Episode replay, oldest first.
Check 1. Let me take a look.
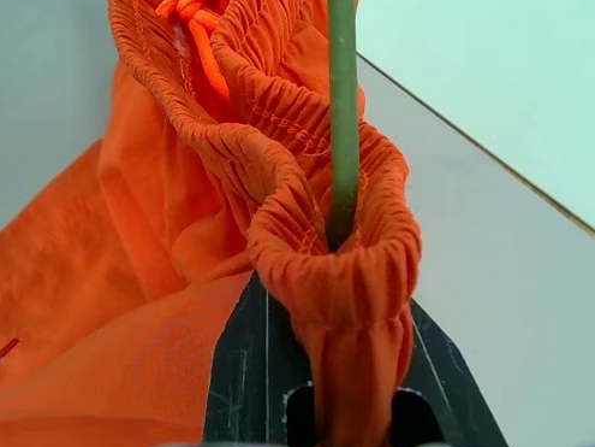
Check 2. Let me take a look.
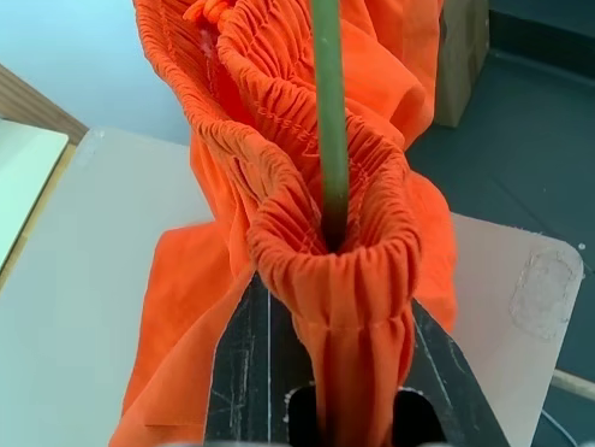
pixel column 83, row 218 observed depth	435 mm
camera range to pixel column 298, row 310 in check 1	63 mm
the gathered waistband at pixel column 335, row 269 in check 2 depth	57 mm
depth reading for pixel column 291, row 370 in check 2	61 mm
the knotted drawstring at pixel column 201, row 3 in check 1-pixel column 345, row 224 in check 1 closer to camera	pixel column 345, row 224 in check 1
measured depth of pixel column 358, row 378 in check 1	62 mm
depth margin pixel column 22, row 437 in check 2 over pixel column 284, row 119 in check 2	277 mm
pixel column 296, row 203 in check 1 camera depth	71 mm
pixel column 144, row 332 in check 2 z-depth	343 mm
